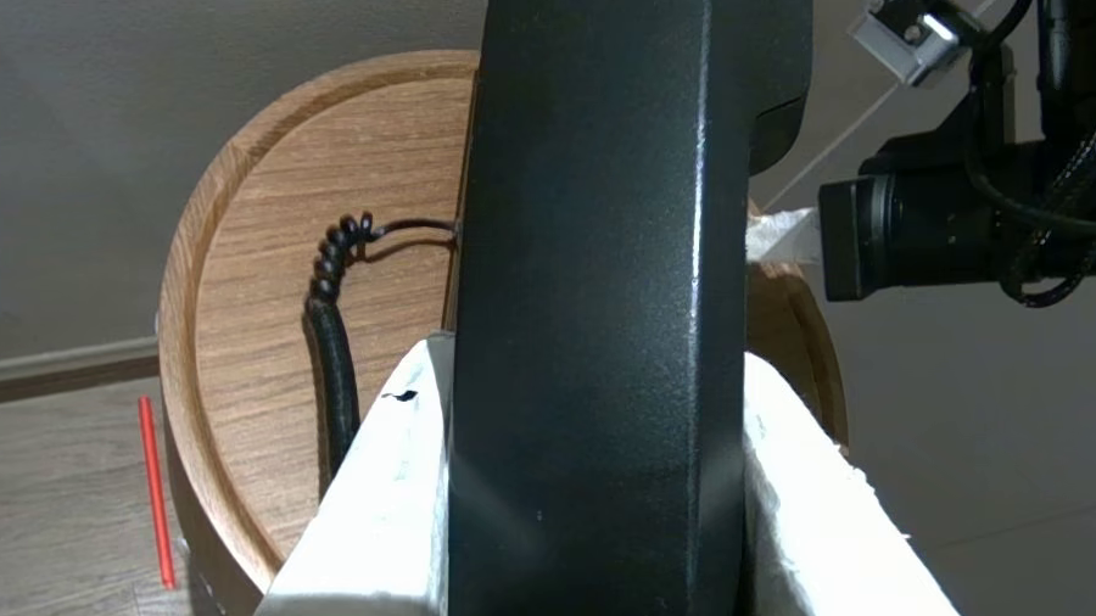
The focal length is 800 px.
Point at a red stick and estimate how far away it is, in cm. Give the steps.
Pixel: (163, 554)
Edges: (143, 396), (169, 589)
Span in the image = √((169 − 143)² + (589 − 396)²) = 195 px
Actual span ≈ 24.5 cm
Distance from the camera = focal length × actual span / span in the image = 800 × 24.5 / 195 = 100.5 cm
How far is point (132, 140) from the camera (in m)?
0.618
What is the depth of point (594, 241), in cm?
9.3
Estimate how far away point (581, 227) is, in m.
0.094
